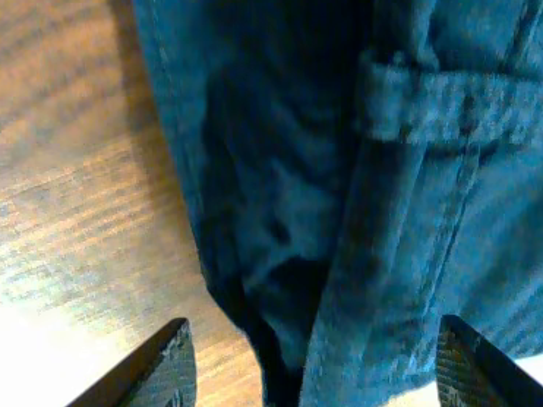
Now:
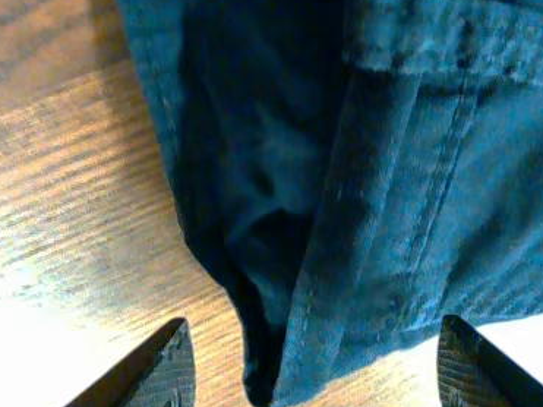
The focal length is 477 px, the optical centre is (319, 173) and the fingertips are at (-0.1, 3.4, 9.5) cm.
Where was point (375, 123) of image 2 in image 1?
[384, 185]
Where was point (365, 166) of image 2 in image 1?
[376, 223]
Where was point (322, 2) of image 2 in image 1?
[333, 67]
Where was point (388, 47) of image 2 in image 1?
[395, 119]
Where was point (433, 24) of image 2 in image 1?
[437, 97]
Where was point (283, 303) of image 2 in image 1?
[299, 346]
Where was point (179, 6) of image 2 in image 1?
[203, 77]
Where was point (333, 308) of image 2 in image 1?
[349, 343]
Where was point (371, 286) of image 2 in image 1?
[383, 329]
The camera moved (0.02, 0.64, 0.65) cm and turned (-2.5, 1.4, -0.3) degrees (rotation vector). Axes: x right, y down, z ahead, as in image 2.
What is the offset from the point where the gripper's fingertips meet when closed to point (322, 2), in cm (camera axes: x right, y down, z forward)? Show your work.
Same point in image 1: (333, 67)
Lens distortion: small
Corrected for the turn = (333, 67) rotated by (2.5, -1.4, 0.3) degrees = (322, 45)
Disparity in y = 45 - 2 = 43 px
Pixels from centre = 45 - 173 = -128 px
Depth = (focal length × move down - pixels from centre × move ahead) / disparity = (477 × 0.64 - (-128) × 0.65) / 43 = (305.28 - (-83.2)) / 43 = 388.48 / 43 = 9.0 cm
Right of the camera = (x - centre x) × depth / focal length = (322 - 319) × 9.0 / 477 = 0.1 cm
Down from the camera = (y - centre y) × depth / focal length = (2 - 173) × 9.0 / 477 = -3.2 cm
Offset = (right, down, depth) - fingertips = (0.1, -3.2, 9.0) - (-0.1, 3.4, 9.5) = (0.2, -6.6, -0.5) cm
Would the fingertips close on that exact spot? no
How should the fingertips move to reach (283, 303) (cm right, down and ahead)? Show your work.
Same point in image 1: (299, 346)
Lens distortion: small
Corrected for the turn = (299, 346) rotated by (2.5, -1.4, 0.3) degrees = (287, 323)
Disparity in y = 323 - 303 = 20 px
Pixels from centre = 323 - 173 = 150 px
Depth = (focal length × move down - pixels from centre × move ahead) / disparity = (477 × 0.64 - 150 × 0.65) / 20 = (305.28 - 97.5) / 20 = 207.78 / 20 = 10.4 cm
Right of the camera = (x - centre x) × depth / focal length = (283 - 319) × 10.4 / 477 = -0.8 cm
Down from the camera = (y - centre y) × depth / focal length = (303 - 173) × 10.4 / 477 = 2.8 cm
Offset = (right, down, depth) - fingertips = (-0.8, 2.8, 10.4) - (-0.1, 3.4, 9.5) = (-0.7, -0.6, 0.9) cm
Would the fingertips close on that exact spot? maybe
